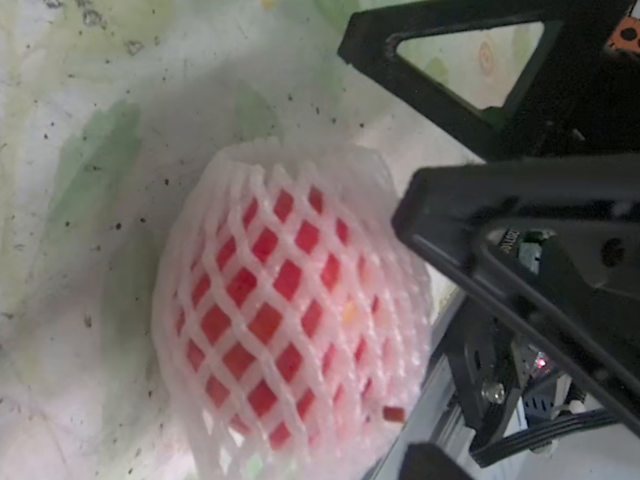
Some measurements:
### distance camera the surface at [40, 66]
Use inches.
Looks like 4.8 inches.

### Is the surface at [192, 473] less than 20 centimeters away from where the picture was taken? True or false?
True

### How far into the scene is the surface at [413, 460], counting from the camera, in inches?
4.2 inches, roughly.

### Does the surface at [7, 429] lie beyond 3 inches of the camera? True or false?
True

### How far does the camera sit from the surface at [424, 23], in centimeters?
The surface at [424, 23] sits about 18.5 centimeters away.

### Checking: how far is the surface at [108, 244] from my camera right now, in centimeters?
14.2 centimeters from the camera.

